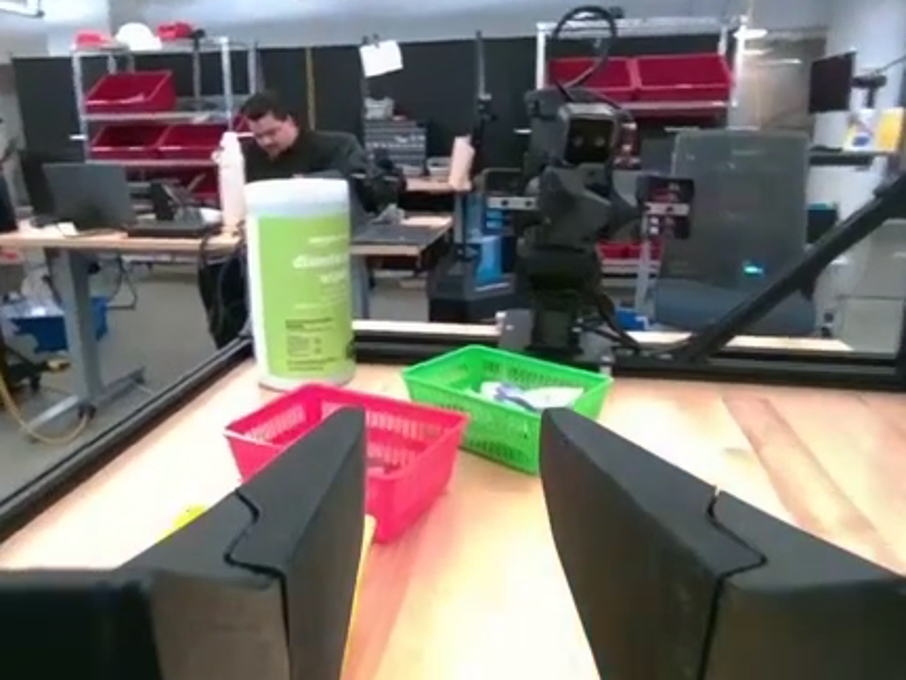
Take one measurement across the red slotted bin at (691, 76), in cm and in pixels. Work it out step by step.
Real span ≈ 51.3 cm
Opposite edges: (634, 76), (730, 76)
Span in pixels = 730 - 634 = 96 px
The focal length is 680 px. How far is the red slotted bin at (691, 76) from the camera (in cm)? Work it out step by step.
Depth = focal length × real span / span in pixels = 680 × 51.3 / 96 = 363.4 cm
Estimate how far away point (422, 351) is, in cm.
78.3
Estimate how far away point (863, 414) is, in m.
0.63
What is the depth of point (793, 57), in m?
3.75
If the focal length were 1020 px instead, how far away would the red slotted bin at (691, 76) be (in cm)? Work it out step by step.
Depth = focal length × real span / span in pixels = 1020 × 51.3 / 96 = 545.1 cm
